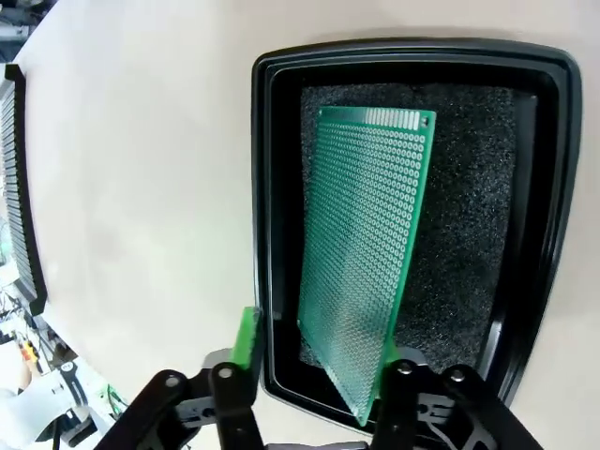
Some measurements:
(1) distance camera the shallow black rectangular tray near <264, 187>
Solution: 16.1 centimetres
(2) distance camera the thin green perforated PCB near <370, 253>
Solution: 12.1 centimetres
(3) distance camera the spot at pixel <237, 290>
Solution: 22.6 centimetres
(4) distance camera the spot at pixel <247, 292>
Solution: 22.2 centimetres
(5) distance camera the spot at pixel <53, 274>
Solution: 46.4 centimetres
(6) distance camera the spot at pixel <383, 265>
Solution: 11.5 centimetres
